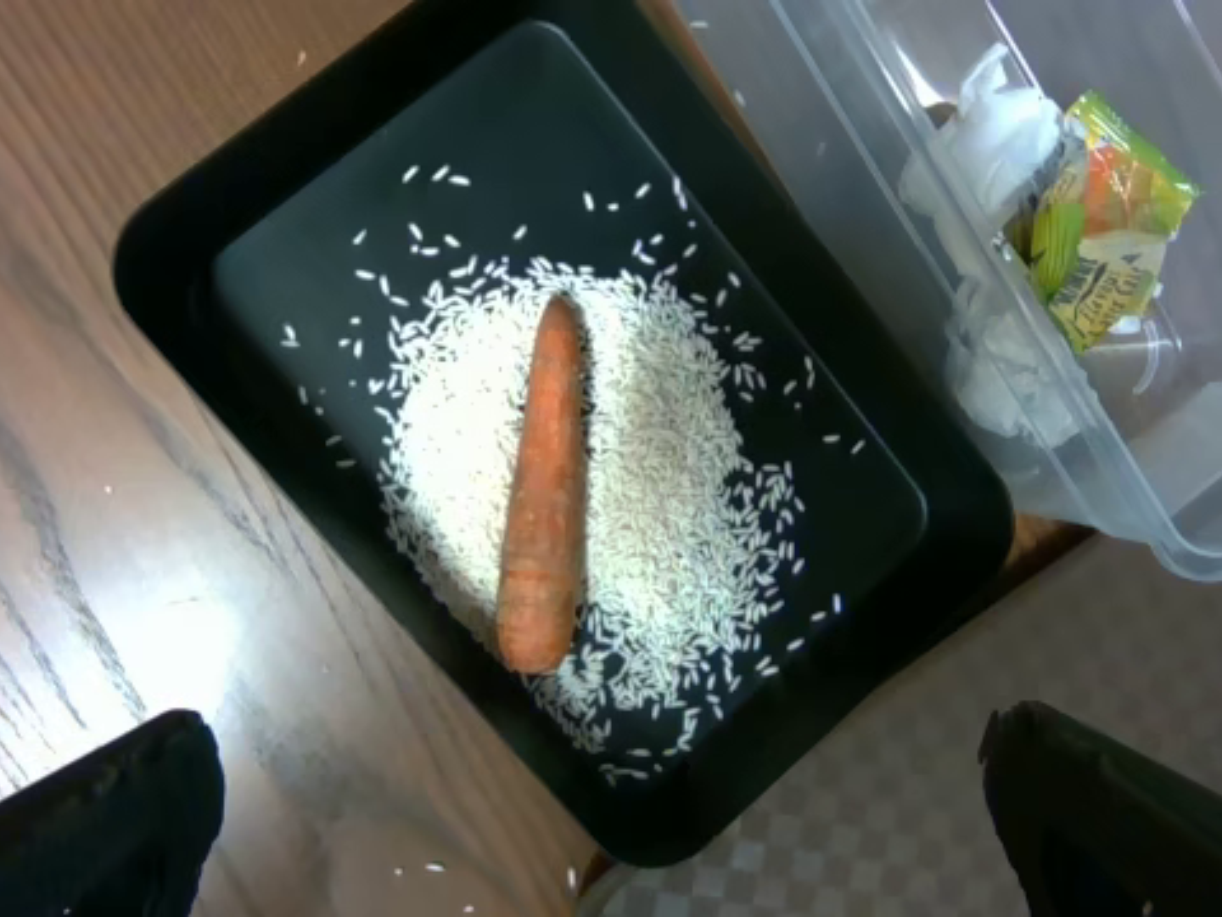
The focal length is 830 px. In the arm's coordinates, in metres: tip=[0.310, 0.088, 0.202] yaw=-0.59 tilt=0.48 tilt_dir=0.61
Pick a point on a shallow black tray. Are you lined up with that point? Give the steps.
Shallow black tray: at (184, 230)
Going straight down, the gripper lands at: (487, 546)
Error right in the picture ≈ -0.098 m
Error up in the picture ≈ 0.104 m
Picture right, in the arm's axes = (cos(yaw), sin(yaw)) = (cos(-0.59), sin(-0.59)) = (0.831, -0.556)
Picture up, in the arm's axes = (-sin(yaw), cos(yaw)) = (0.556, 0.831)
Move = error right · picture right + error up · picture up = -0.098 · (0.831, -0.556) + 0.104 · (0.556, 0.831) = (-0.024, 0.141) m
Goal = tip + move = (0.310, 0.088) + (-0.024, 0.141) = (0.286, 0.229) m
Length of the move = √((-0.024)² + 0.141²) = 0.143 m
Lined up (within 0.02 m)? 0.143 ≥ 0.02, so no
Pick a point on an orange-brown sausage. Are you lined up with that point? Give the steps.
Orange-brown sausage: at (540, 485)
Going straight down, the gripper lands at: (487, 546)
Error right in the picture ≈ 0.017 m
Error up in the picture ≈ 0.023 m
Picture right, in the arm's axes = (cos(yaw), sin(yaw)) = (cos(-0.59), sin(-0.59)) = (0.831, -0.556)
Picture up, in the arm's axes = (-sin(yaw), cos(yaw)) = (0.556, 0.831)
Move = error right · picture right + error up · picture up = 0.017 · (0.831, -0.556) + 0.023 · (0.556, 0.831) = (0.027, 0.010) m
Goal = tip + move = (0.310, 0.088) + (0.027, 0.010) = (0.337, 0.098) m
Length of the move = √(0.027² + 0.010²) = 0.029 m
Lined up (within 0.02 m)? 0.029 ≥ 0.02, so no
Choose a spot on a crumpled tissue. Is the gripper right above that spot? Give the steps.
Crumpled tissue: at (999, 357)
Going straight down, the gripper lands at: (487, 546)
Error right in the picture ≈ 0.159 m
Error up in the picture ≈ 0.065 m
Picture right, in the arm's axes = (cos(yaw), sin(yaw)) = (cos(-0.59), sin(-0.59)) = (0.831, -0.556)
Picture up, in the arm's axes = (-sin(yaw), cos(yaw)) = (0.556, 0.831)
Move = error right · picture right + error up · picture up = 0.159 · (0.831, -0.556) + 0.065 · (0.556, 0.831) = (0.168, -0.034) m
Goal = tip + move = (0.310, 0.088) + (0.168, -0.034) = (0.478, 0.054) m
Length of the move = √(0.168² + (-0.034)²) = 0.171 m
Lined up (within 0.02 m)? 0.171 ≥ 0.02, so no
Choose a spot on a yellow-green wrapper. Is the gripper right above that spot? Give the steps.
Yellow-green wrapper: at (1106, 217)
Going straight down, the gripper lands at: (487, 546)
Error right in the picture ≈ 0.208 m
Error up in the picture ≈ 0.116 m
Picture right, in the arm's axes = (cos(yaw), sin(yaw)) = (cos(-0.59), sin(-0.59)) = (0.831, -0.556)
Picture up, in the arm's axes = (-sin(yaw), cos(yaw)) = (0.556, 0.831)
Move = error right · picture right + error up · picture up = 0.208 · (0.831, -0.556) + 0.116 · (0.556, 0.831) = (0.237, -0.019) m
Goal = tip + move = (0.310, 0.088) + (0.237, -0.019) = (0.547, 0.069) m
Length of the move = √(0.237² + (-0.019)²) = 0.238 m
Lined up (within 0.02 m)? 0.238 ≥ 0.02, so no
